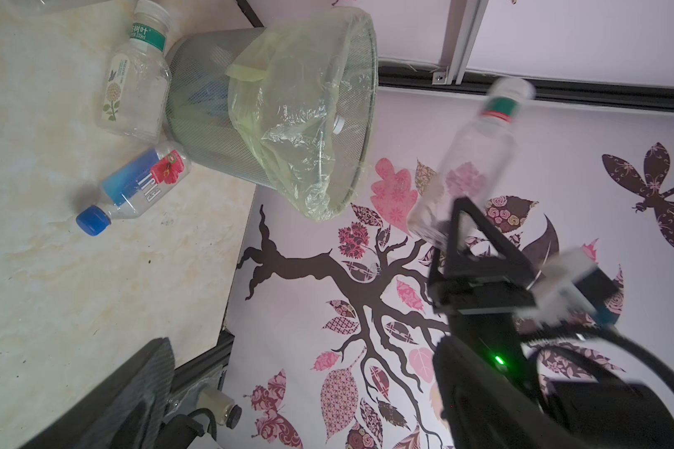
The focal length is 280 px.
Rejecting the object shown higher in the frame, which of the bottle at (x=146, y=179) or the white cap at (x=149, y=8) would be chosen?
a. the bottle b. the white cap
a. the bottle
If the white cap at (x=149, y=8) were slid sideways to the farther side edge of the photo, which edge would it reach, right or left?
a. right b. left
a. right
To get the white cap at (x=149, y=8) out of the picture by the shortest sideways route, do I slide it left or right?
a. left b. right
a. left
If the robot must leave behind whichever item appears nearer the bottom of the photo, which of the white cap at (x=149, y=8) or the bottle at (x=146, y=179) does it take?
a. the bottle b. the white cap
b. the white cap
